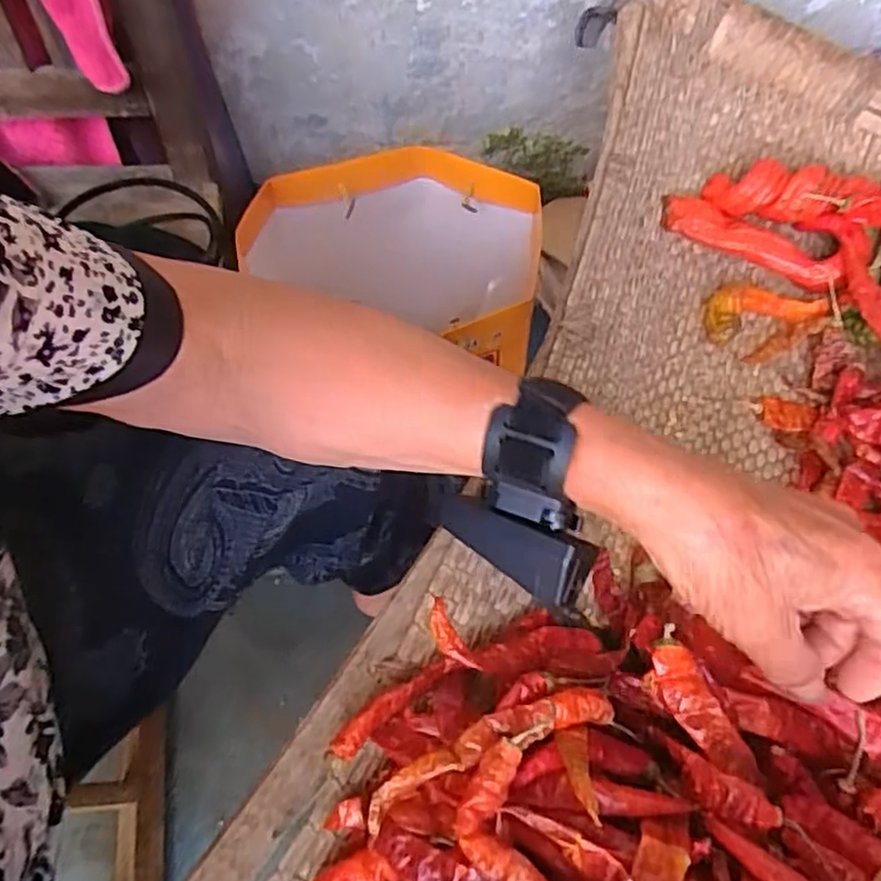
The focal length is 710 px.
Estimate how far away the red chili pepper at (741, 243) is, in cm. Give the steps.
Edges: (662, 206), (841, 279)
True size: about 12.4 cm
Size in the image = sqrt((841 - 662)^2 + (279 - 206)^2) = 193 px
Distance = focal length * true size / size in the image = 710 * 12.4 / 193 = 45.6 cm
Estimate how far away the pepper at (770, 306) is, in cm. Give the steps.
Edges: (704, 329), (828, 298)
True size: about 8.0 cm
Size in the image = sqrt((828 - 704)^2 + (329 - 298)^2) = 128 px
Distance = focal length * true size / size in the image = 710 * 8.0 / 128 = 44.4 cm
